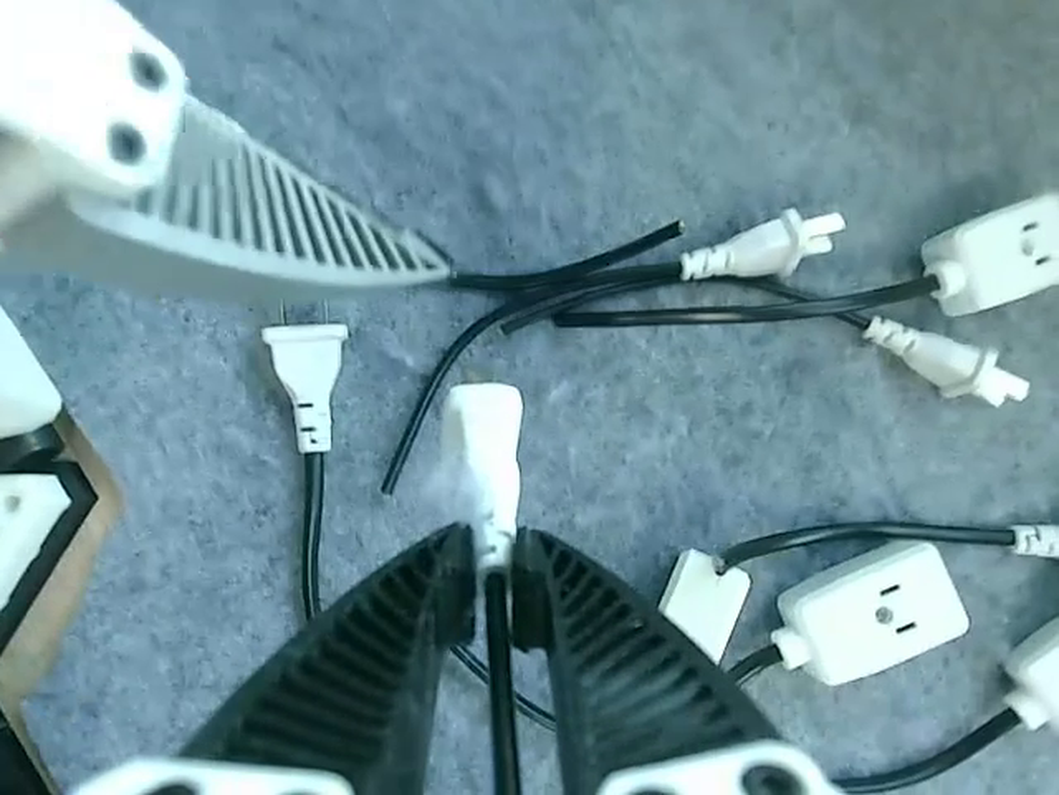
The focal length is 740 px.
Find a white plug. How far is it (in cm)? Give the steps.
Location: (957, 368)
Edge pixels: (938, 388), (952, 340)
Apparent size = sqrt((952 - 938)**2 + (388 - 340)**2) = 50 px
Physical size ~ 1.7 cm
Depth = focal length * physical size / apparent size = 740 * 1.7 / 50 = 25.2 cm
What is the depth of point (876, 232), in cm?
25.9
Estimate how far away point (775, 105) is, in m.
0.260
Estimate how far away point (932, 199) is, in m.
0.264
